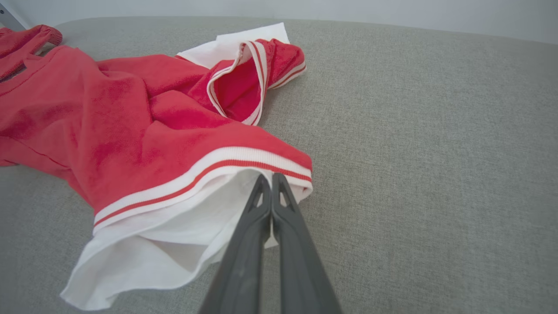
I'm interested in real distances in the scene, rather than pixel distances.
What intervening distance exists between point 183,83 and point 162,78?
0.021 meters

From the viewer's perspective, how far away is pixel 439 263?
130 millimetres

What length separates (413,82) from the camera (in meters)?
0.210

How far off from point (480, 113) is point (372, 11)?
0.345m

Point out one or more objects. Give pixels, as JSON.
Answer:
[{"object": "striped band", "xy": [205, 169]}]

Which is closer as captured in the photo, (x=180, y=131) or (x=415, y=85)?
(x=180, y=131)

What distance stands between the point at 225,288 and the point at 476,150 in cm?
20.7

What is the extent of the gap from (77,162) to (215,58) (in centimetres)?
14.3

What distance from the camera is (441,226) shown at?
139 millimetres

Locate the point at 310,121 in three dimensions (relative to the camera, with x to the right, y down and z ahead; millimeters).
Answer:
(29, -31, 191)

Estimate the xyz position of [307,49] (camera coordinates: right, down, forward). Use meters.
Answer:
(0.035, -0.126, 0.255)

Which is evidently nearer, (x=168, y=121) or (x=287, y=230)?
(x=287, y=230)

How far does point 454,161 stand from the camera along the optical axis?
0.527ft

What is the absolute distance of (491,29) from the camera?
1.242ft

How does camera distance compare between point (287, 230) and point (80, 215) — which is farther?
point (80, 215)

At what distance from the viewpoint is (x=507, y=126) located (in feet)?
0.576

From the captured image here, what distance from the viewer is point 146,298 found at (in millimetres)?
141

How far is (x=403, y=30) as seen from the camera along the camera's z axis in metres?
0.282
